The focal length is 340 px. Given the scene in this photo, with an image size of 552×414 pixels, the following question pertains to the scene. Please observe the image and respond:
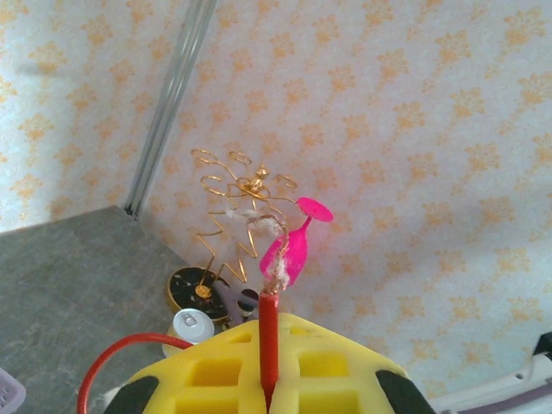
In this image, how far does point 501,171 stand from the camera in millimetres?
564

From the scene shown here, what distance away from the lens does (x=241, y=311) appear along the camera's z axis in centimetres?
66.3

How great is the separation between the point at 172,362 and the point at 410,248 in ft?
2.149

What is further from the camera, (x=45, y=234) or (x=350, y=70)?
(x=45, y=234)

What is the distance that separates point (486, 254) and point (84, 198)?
843 millimetres

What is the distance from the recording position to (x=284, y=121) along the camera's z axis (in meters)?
0.704

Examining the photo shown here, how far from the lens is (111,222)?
31.93 inches

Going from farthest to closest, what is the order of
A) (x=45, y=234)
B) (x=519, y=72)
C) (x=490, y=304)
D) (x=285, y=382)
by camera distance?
(x=45, y=234) > (x=490, y=304) > (x=519, y=72) > (x=285, y=382)

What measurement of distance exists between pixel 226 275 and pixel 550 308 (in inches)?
25.43

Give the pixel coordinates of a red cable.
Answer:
(268, 341)

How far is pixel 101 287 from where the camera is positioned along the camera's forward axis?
0.647 meters

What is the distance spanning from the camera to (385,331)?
2.326 feet

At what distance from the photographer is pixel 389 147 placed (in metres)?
0.631

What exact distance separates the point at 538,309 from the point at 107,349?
0.717m

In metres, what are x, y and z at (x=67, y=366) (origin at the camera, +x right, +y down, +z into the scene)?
(-0.306, 0.238, 0.504)

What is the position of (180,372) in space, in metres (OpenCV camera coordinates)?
(-0.017, 0.031, 0.064)

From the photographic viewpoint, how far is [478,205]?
0.589 m

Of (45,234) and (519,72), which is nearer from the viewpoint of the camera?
(519,72)
